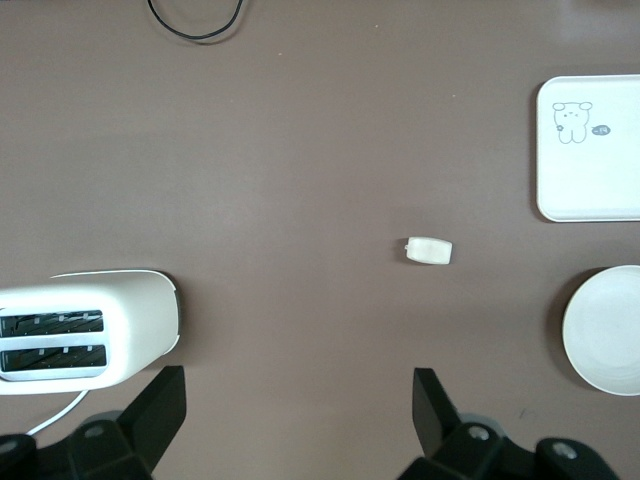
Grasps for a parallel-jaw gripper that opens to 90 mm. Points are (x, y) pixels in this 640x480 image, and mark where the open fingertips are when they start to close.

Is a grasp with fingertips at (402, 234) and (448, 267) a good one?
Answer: Yes

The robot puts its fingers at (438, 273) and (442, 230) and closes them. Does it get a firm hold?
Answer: Yes

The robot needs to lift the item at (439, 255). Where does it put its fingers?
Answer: [[423, 267], [429, 232]]

